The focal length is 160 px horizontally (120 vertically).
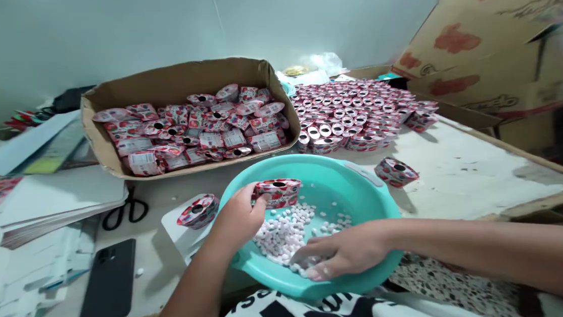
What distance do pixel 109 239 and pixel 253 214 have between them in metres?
0.414

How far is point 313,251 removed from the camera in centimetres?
25.0

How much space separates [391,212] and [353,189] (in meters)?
0.084

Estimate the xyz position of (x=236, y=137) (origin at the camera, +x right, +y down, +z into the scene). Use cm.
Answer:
(-14.5, -8.8, 48.5)

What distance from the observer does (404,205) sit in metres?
0.403

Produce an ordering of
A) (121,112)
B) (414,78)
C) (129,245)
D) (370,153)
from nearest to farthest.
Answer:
(129,245) → (121,112) → (370,153) → (414,78)

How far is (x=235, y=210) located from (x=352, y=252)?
0.550 feet

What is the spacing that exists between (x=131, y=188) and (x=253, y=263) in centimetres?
48.7

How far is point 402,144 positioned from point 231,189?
0.568m

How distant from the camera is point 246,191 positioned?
26.6 cm

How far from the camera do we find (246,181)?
361mm

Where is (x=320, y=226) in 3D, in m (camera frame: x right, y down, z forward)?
(0.081, 0.196, 0.353)

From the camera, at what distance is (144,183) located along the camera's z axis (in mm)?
455

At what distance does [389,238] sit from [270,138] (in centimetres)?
36.5

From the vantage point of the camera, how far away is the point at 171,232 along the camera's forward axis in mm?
321

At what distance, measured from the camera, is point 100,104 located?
38.7cm

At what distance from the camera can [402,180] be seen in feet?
1.360

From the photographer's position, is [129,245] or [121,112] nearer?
[129,245]

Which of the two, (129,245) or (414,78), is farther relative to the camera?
(414,78)

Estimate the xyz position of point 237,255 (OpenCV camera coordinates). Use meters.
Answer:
(-0.068, 0.198, 0.232)

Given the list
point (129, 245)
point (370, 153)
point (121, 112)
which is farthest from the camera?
point (370, 153)

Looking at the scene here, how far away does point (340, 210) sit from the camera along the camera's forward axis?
385 mm
